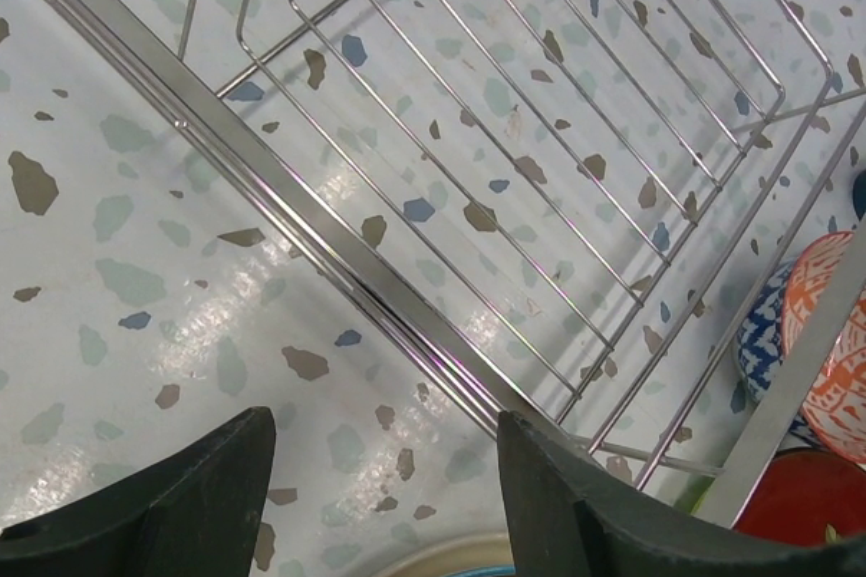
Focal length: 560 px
### Judging by the photo, is the blue-white bowl at (x=759, y=340) left of the gripper fingertips or right of them?
Options: right | left
right

### Measured from the camera's view, what's the offset of the blue-white bowl at (x=759, y=340) from the red-patterned bowl at (x=835, y=401) in left/right, up/down and forward/back?
Options: left by 7cm, down by 4cm, back by 4cm | right by 7cm, down by 4cm, back by 4cm | left by 7cm, up by 4cm, back by 4cm | right by 7cm, up by 4cm, back by 4cm
left by 7cm, up by 4cm, back by 4cm

